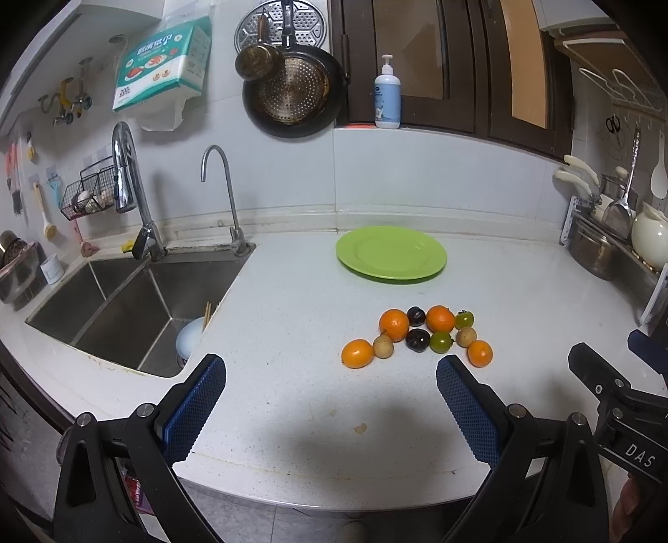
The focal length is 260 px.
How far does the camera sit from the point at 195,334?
51.1 centimetres

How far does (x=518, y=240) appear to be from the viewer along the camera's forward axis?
0.568 meters

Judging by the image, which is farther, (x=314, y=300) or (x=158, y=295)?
(x=158, y=295)

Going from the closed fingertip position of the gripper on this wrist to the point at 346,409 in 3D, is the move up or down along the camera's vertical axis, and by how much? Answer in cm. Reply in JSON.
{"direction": "down", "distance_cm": 9.4}

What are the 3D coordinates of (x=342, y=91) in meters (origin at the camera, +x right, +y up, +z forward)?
(0.024, 0.401, 0.427)

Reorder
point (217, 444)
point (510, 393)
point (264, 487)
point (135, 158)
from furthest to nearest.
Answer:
1. point (135, 158)
2. point (510, 393)
3. point (217, 444)
4. point (264, 487)

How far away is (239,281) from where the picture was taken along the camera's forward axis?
444 millimetres

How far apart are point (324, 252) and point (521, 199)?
553 mm

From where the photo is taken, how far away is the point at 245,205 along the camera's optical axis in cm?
60.3

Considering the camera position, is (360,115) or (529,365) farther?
(360,115)

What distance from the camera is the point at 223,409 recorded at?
0.237 meters

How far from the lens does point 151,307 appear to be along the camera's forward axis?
1.901 feet

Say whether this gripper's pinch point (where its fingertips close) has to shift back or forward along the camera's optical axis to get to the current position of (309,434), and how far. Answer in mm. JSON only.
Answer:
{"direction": "forward", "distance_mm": 87}

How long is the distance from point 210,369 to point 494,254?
1.964ft

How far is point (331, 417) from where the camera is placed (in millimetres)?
233

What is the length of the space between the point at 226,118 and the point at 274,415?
23.62 inches

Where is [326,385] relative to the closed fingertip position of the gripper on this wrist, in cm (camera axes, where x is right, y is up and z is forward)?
(-0.4, -7.8, 13.6)

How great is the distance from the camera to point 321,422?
0.751ft

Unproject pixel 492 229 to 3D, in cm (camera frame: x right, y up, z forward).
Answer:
(42.8, 14.4, 57.1)

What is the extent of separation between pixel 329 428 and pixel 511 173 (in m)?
0.684

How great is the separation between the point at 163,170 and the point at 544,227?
1092 mm

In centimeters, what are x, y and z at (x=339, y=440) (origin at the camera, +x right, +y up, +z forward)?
(0.8, -14.9, 21.2)

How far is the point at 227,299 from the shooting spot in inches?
15.92

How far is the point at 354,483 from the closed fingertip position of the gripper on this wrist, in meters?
0.147

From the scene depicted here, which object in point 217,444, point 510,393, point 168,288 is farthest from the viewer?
point 168,288

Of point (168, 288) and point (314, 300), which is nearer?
point (314, 300)

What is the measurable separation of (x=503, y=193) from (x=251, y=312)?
2.134 ft
